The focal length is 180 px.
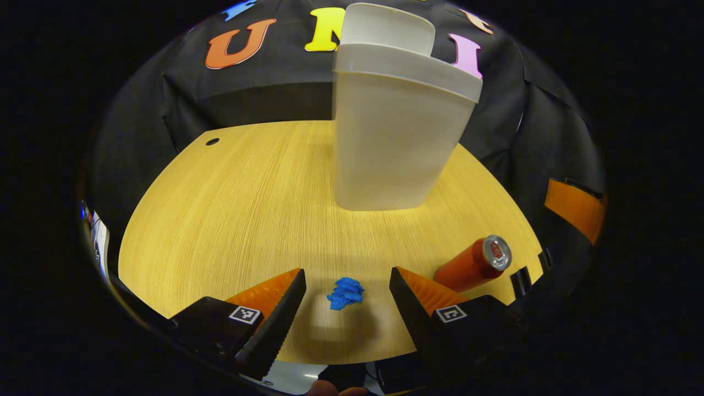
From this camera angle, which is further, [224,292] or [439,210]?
[439,210]

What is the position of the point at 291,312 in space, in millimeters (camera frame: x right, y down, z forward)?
(-43, 92, 95)

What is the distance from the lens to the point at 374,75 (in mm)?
128

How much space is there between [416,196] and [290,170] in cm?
26.5

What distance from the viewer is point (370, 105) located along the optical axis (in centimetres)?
15.7

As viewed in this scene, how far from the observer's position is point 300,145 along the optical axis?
443 mm

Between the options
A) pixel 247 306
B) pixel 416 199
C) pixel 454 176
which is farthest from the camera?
pixel 454 176

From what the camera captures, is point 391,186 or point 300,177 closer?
point 391,186

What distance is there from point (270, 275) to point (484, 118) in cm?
100.6

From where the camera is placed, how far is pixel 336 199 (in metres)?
0.30

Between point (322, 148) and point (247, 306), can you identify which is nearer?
point (247, 306)

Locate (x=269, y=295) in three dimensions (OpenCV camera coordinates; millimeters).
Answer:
(-56, 74, 92)

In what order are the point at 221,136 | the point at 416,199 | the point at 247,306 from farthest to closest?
the point at 221,136, the point at 416,199, the point at 247,306

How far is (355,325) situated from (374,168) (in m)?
0.24

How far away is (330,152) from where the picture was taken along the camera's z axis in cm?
42.7

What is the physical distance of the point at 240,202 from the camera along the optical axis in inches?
11.02

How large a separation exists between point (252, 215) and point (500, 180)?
1.25 meters

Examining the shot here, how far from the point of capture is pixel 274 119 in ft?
1.86

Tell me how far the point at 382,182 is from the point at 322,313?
22.3 centimetres

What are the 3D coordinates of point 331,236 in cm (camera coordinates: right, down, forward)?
(-3.0, 6.3, 25.9)

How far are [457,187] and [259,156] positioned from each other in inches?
20.01

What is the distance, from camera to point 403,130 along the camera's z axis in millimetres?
183

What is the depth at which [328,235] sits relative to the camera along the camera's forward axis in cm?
26.0
